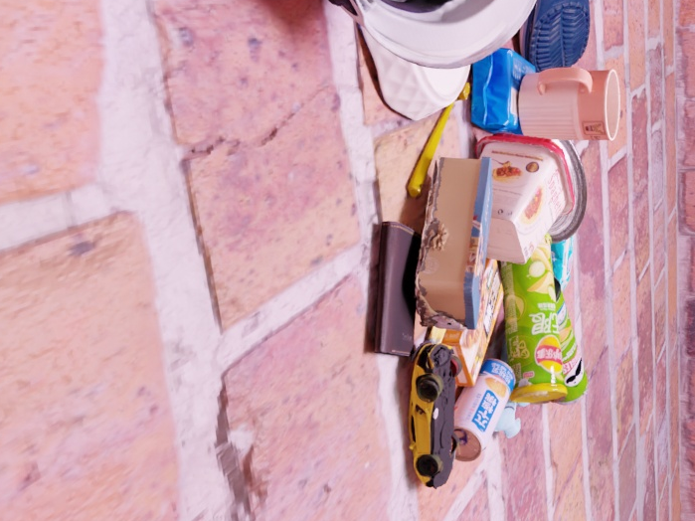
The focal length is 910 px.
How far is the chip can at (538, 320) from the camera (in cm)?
114.7
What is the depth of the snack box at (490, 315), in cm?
106.5
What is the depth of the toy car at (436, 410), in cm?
92.7
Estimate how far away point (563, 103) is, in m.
1.03
